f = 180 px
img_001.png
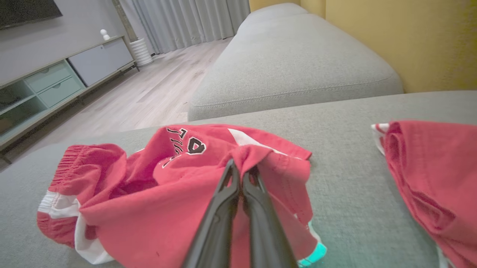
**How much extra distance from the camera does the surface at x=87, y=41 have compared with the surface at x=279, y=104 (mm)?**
Roughly 1774 mm.

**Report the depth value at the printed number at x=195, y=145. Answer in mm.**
Its depth is about 161 mm.

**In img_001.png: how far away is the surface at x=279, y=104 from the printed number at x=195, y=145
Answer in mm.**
Straight line: 328 mm.

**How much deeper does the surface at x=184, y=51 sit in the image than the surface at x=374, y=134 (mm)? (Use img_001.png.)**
By about 2867 mm.

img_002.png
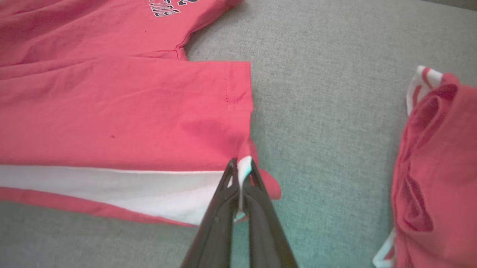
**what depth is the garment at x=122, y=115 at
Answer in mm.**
The garment at x=122, y=115 sits about 145 mm away.

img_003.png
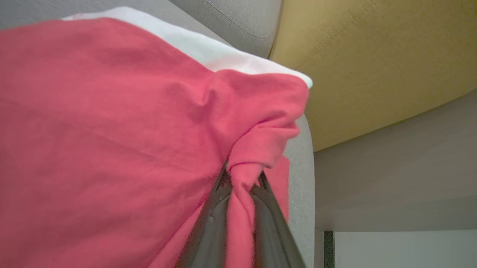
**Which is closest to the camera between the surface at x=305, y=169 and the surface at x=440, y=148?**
It's the surface at x=305, y=169.

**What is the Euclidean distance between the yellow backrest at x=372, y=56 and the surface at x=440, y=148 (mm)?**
approx 248 mm

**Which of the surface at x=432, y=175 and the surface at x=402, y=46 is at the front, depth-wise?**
The surface at x=402, y=46, by the look of it.

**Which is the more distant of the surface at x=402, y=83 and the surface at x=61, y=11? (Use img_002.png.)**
The surface at x=61, y=11 sits farther back.

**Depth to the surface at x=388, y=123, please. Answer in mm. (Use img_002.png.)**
Looks like 138 mm.

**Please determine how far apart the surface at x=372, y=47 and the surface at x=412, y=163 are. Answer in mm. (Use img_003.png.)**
~272 mm

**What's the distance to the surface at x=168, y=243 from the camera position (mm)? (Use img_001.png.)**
It's 117 mm away.

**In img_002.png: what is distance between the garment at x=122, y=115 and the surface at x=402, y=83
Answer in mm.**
Looks like 230 mm.

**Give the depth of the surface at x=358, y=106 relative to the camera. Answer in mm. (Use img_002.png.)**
Depth: 144 mm.

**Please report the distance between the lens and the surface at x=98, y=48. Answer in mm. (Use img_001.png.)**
The depth is 2059 mm.

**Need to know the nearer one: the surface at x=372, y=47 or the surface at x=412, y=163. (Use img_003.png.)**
The surface at x=372, y=47 is the nearer one.

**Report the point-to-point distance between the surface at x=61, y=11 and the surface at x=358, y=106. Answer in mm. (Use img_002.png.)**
Around 315 mm, point to point.

